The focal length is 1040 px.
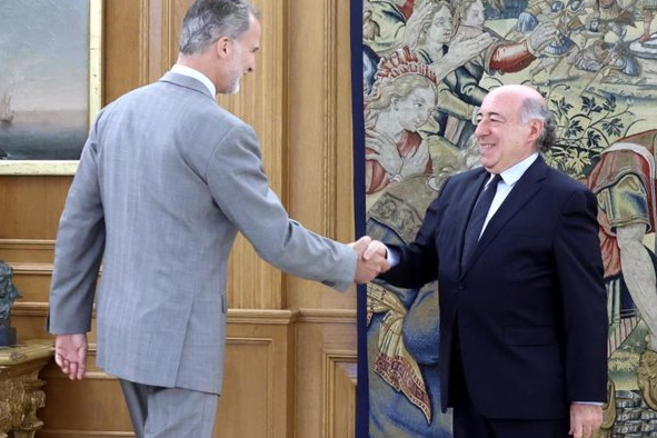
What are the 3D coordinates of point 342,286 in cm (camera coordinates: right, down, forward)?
(4, 21, 321)

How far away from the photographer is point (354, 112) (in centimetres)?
451

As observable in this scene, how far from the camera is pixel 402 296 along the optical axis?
178 inches

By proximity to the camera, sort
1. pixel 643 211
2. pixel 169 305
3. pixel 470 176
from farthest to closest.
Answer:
1. pixel 643 211
2. pixel 470 176
3. pixel 169 305

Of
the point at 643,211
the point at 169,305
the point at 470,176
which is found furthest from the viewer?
the point at 643,211

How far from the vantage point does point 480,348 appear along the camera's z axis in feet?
10.7

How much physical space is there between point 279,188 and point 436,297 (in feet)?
2.73

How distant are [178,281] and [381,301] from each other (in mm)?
1779

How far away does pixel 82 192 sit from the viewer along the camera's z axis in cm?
306

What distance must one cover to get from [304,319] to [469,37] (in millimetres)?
1436

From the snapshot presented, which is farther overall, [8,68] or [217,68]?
[8,68]

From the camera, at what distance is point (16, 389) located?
451 centimetres

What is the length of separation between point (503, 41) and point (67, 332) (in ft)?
7.44

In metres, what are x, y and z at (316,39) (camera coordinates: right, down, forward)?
(-0.05, -0.80, 4.63)

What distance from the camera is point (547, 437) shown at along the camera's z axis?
3214 mm

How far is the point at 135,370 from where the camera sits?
2872 mm

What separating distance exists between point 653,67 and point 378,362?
1690 mm

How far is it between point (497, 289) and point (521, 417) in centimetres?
39

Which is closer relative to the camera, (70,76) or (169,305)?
(169,305)

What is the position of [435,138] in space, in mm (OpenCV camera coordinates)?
(457, -345, 4462)

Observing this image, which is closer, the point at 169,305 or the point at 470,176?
the point at 169,305

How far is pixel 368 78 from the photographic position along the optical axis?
4504 millimetres

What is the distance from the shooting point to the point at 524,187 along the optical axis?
3.33 meters
